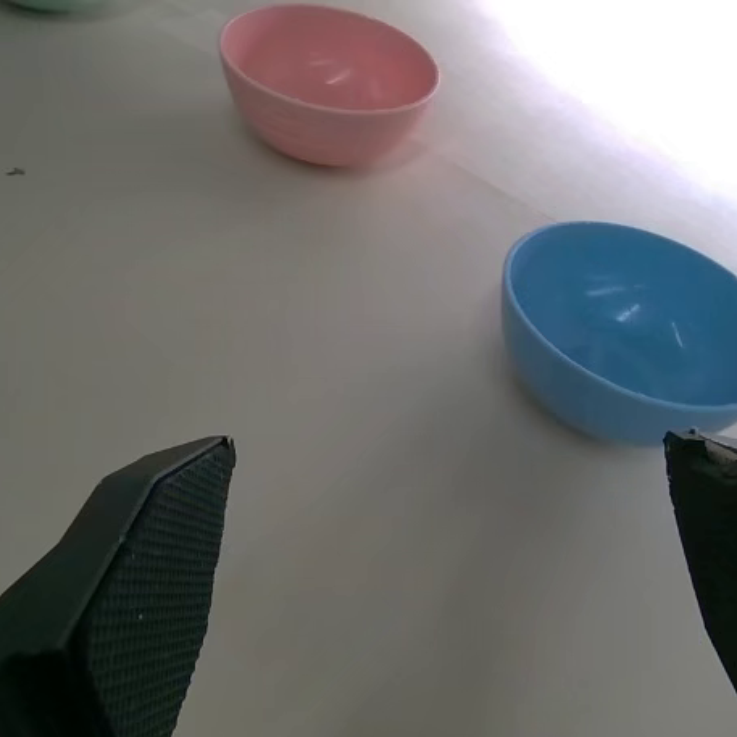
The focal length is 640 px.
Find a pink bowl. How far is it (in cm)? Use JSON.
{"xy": [331, 84], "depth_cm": 42.7}
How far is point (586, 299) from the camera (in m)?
0.324
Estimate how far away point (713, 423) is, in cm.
23.4
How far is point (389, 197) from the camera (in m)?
0.383
